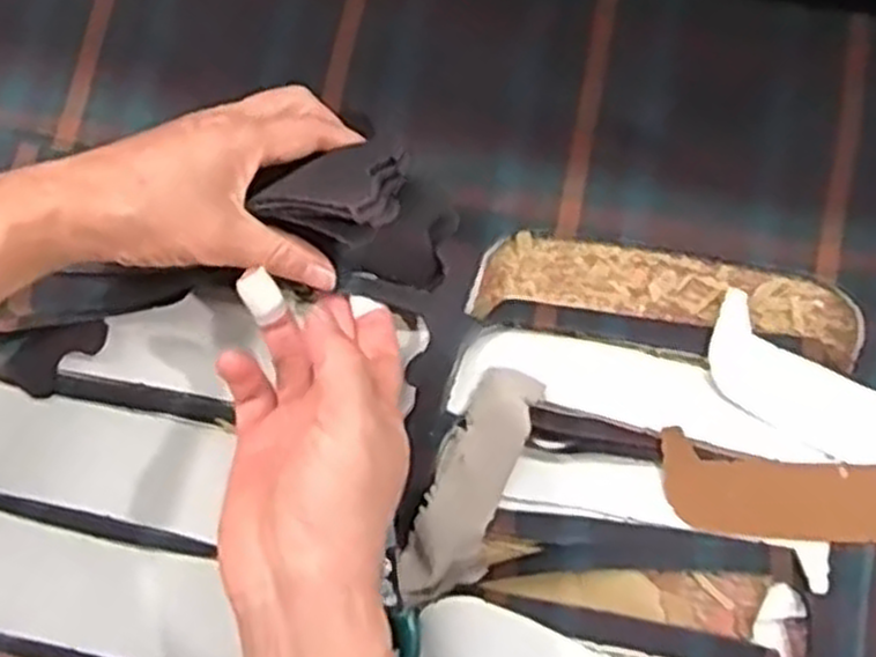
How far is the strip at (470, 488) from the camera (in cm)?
44.9
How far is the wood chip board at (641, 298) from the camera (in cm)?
48.1
